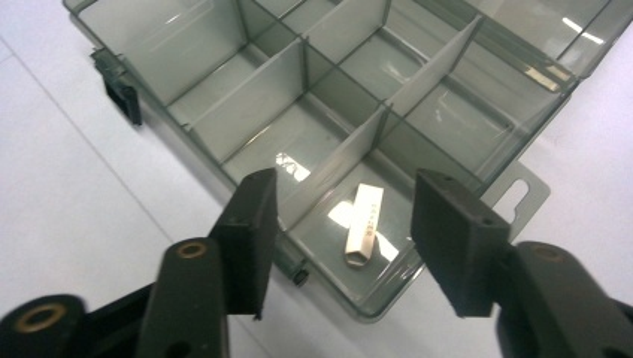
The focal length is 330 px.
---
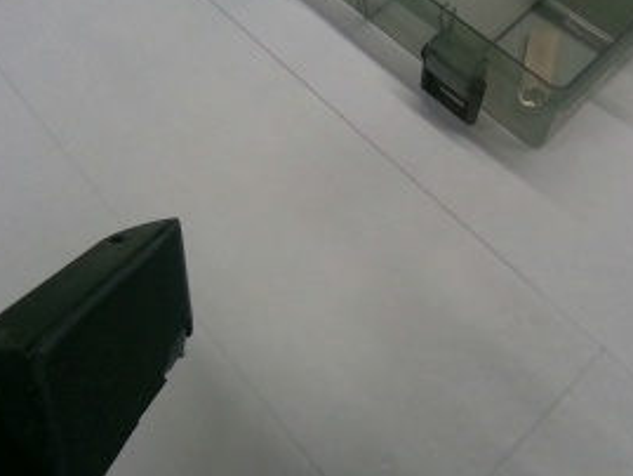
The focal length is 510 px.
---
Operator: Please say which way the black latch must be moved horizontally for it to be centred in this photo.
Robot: Left.
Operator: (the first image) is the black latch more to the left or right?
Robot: Left.
